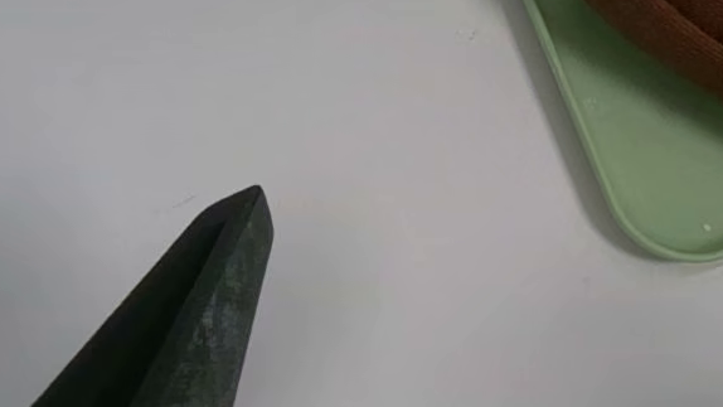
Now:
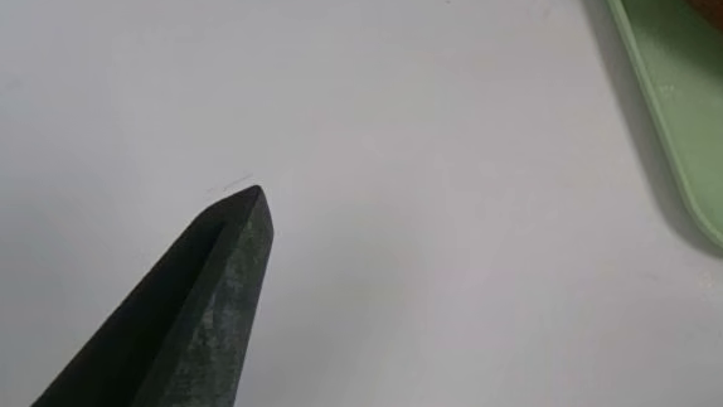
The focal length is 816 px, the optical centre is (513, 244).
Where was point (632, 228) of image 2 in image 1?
[562, 234]
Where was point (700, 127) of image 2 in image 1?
[622, 137]
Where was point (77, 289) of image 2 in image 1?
[23, 314]
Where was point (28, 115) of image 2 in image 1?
out of view
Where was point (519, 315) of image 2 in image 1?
[457, 321]
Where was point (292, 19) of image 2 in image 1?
[228, 44]
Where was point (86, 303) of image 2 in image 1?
[33, 327]
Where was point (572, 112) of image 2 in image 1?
[501, 126]
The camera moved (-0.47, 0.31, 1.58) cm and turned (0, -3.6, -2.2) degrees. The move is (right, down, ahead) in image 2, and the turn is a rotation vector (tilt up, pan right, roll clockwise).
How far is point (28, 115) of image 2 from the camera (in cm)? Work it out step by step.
Same point in image 1: out of view, so can't triangulate
Depth by eye ~ 29.1 cm
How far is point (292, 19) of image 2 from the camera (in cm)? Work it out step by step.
Same point in image 1: (228, 44)
Lens distortion: small
With the camera's turn undone = (228, 44) rotated by (0, 3.6, 2.2) degrees = (292, 38)
Parallax in y = 38 - 19 = 19 px
Pixels from centre = 38 - 244 = -206 px
Depth = (focal length * move down - pixels from centre * move ahead) / parallax = (816 * 0.31 - (-206) * 1.58) / 19 = (252.96 - (-325.48)) / 19 = 578.44 / 19 = 30.4 cm
